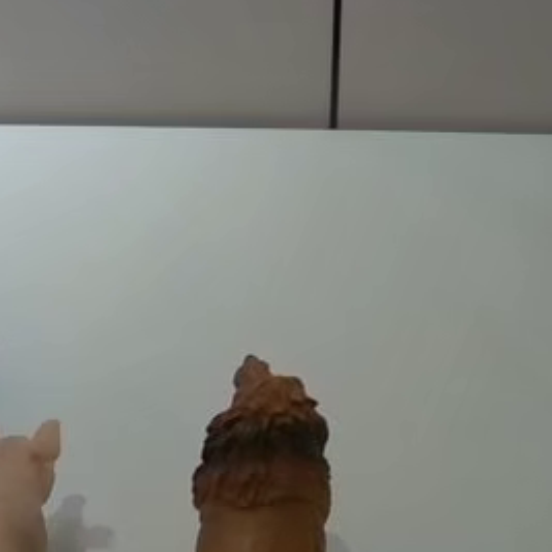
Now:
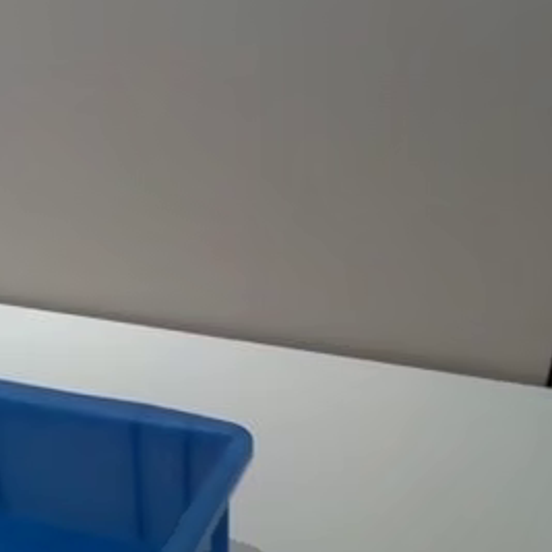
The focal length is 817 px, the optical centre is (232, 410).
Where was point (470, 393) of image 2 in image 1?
[241, 145]
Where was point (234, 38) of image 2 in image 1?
out of view
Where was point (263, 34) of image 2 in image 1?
out of view
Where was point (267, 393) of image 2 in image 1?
[14, 173]
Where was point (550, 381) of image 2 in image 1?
[332, 124]
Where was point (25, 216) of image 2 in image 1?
out of view
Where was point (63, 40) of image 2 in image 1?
out of view
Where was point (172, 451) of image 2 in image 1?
out of view
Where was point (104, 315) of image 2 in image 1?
out of view
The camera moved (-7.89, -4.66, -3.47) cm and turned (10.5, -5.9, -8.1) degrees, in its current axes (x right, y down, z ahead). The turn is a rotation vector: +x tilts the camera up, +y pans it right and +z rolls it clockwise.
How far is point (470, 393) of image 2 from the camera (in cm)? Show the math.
Match in image 1: (241, 145)
Lens distortion: small
Corrected for the turn = (241, 145) rotated by (-10.5, 5.9, 8.1) degrees = (349, 311)
Disparity in x = 349 − 470 = -121 px
Pixels from centre = 349 − 232 = 117 px
Depth = (focal length × move right − pixels from centre × move ahead) ÷ disparity = (817 × (-7.89) − 117 × (-3.47)) ÷ (-121) = (-6446.13 − (-405.99)) ÷ (-121) = -6040.14 ÷ (-121) = 49.9 cm
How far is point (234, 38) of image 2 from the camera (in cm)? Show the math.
Match in image 1: out of view, so can't triangulate
Depth by eye ≈ 47.1 cm
